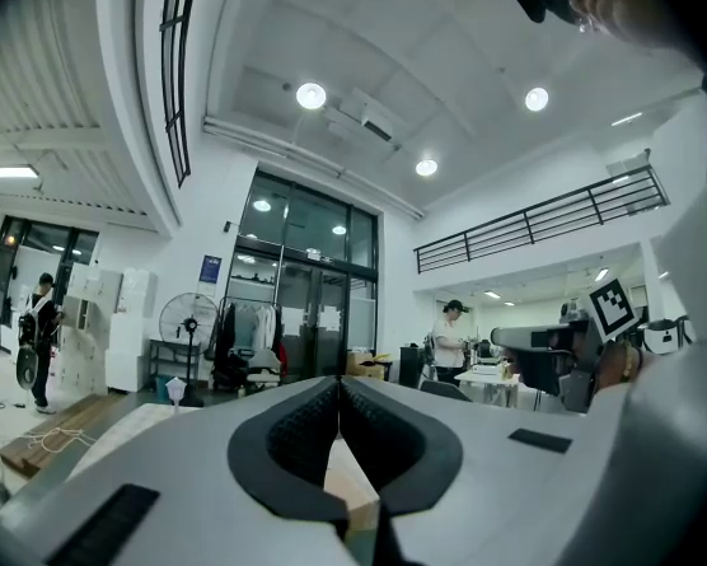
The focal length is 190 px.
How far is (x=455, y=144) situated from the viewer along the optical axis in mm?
3998

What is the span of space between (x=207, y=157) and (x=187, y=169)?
61.4 cm

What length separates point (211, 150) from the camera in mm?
2900

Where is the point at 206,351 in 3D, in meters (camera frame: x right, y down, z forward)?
(-2.234, 1.067, 2.386)

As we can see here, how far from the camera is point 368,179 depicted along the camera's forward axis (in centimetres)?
510.3

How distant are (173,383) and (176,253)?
9.931 ft

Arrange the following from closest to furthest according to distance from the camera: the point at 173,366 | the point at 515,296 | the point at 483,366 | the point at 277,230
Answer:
the point at 483,366 < the point at 173,366 < the point at 277,230 < the point at 515,296

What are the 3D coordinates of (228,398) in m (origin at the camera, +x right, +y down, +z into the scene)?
(-1.814, 1.724, 2.244)

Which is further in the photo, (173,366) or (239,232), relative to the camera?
(239,232)

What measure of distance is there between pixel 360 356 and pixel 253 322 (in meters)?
2.309

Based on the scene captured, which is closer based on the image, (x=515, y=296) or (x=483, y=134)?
(x=483, y=134)

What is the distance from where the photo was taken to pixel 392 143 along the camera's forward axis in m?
4.261

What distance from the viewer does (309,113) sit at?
11.352 feet

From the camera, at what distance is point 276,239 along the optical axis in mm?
3893

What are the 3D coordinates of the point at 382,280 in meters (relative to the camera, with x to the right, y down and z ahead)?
(0.765, -0.068, 5.132)

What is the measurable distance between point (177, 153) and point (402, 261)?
567.7 cm

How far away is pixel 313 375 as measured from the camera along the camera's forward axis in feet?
12.561

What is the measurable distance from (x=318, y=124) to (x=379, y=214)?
9.746ft

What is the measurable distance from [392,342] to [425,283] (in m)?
2.006

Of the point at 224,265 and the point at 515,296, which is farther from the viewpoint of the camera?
the point at 515,296

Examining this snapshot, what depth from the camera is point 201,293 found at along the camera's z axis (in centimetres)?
258.2

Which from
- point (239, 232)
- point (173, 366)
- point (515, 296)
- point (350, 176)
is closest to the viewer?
point (173, 366)

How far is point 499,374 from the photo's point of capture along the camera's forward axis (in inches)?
64.89
